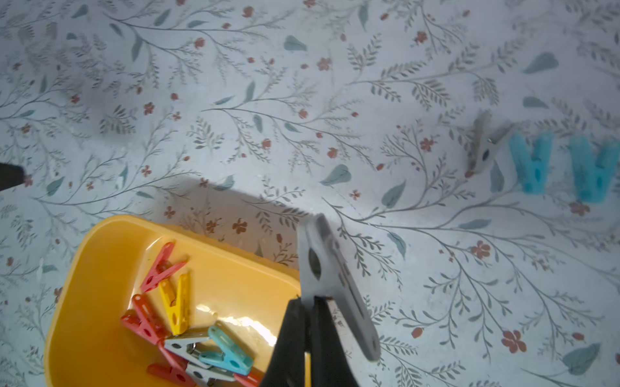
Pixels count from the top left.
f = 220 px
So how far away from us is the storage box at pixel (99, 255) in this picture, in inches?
~8.5 in
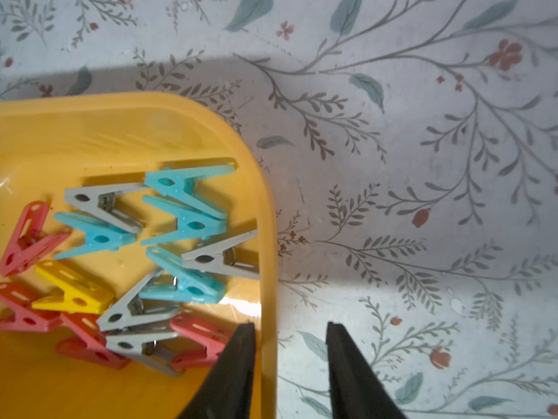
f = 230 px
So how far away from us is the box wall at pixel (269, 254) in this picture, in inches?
~3.4 in
